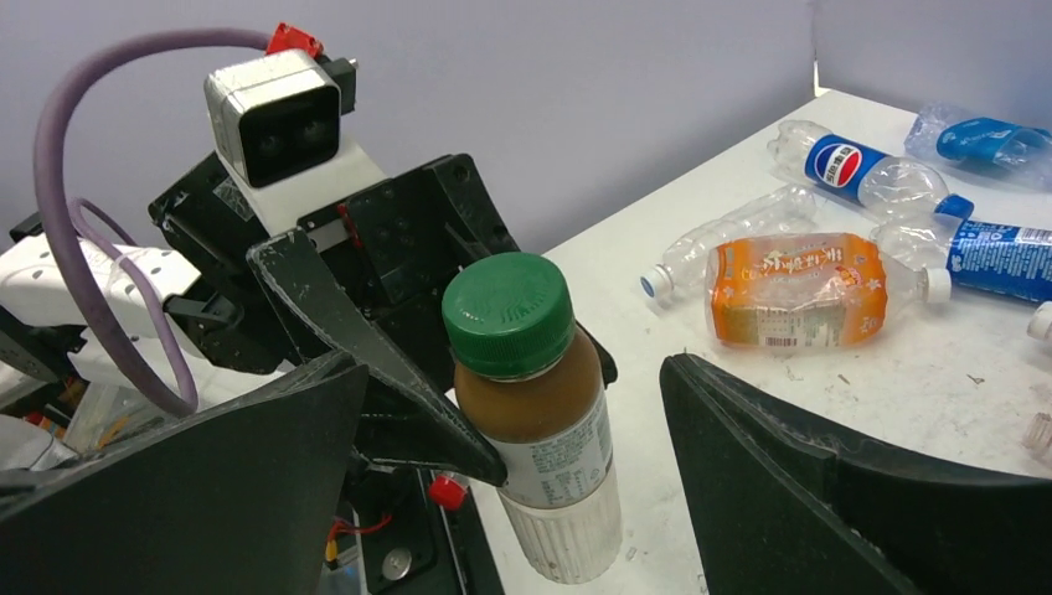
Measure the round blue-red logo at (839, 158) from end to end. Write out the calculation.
Actual size ≈ 4.7 cm
Endpoints: (827, 184), (847, 144)
Size in pixels = √((847 − 827)² + (184 − 144)²) = 45 px
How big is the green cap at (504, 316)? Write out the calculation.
Actual size ≈ 3.7 cm
Endpoints: (448, 331), (569, 300)
Size in pixels = √((569 − 448)² + (331 − 300)²) = 125 px
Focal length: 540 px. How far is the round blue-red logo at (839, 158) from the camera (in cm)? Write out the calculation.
Depth = focal length × actual size / size in pixels = 540 × 4.7 / 45 = 56.4 cm
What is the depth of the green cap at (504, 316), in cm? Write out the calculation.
Depth = focal length × actual size / size in pixels = 540 × 3.7 / 125 = 16.0 cm
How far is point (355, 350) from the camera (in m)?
0.194
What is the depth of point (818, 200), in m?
0.622
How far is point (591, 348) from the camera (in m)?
0.181
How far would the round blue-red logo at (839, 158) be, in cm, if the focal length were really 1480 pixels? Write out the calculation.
Depth = focal length × actual size / size in pixels = 1480 × 4.7 / 45 = 154.6 cm
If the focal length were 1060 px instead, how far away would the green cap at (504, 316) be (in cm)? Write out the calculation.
Depth = focal length × actual size / size in pixels = 1060 × 3.7 / 125 = 31.4 cm
